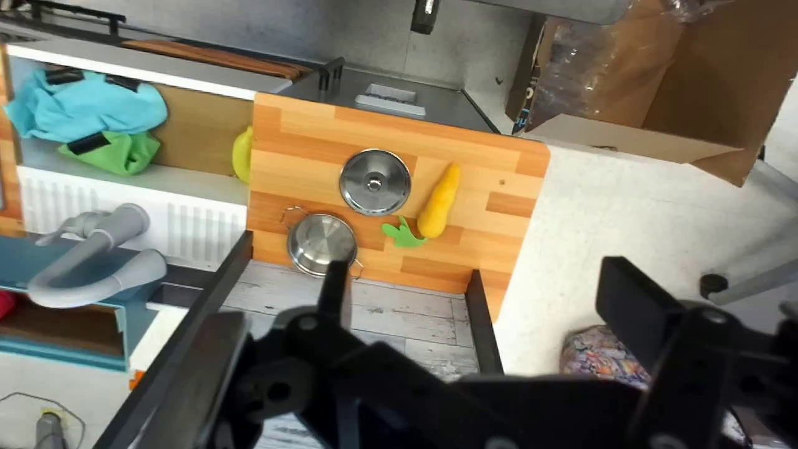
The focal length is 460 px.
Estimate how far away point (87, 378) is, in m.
1.646
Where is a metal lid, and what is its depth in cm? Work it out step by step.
Location: (375, 175)
Opposite edges: (339, 182), (410, 182)
Span in the image = 410 - 339 = 71 px
Actual span ≈ 9.7 cm
Distance = focal length × actual span / span in the image = 460 × 9.7 / 71 = 62.8 cm
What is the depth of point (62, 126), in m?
0.640
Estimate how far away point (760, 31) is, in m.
0.817
